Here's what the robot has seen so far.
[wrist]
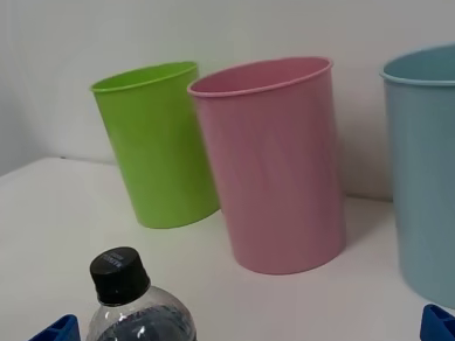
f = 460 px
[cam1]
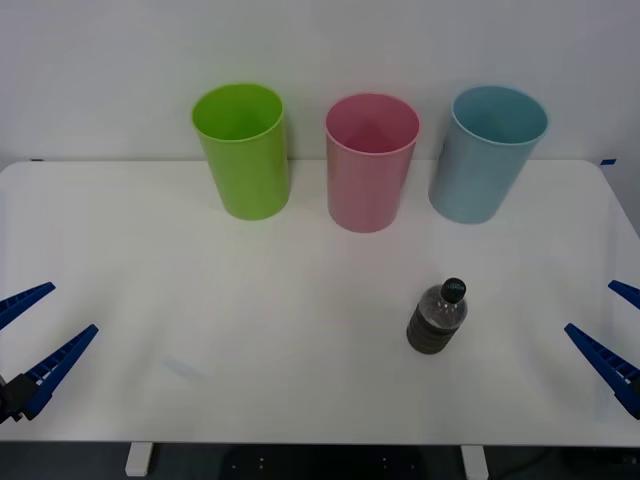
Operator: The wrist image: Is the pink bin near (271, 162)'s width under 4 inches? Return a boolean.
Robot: False
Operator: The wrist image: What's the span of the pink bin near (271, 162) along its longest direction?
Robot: Roughly 10.3 inches
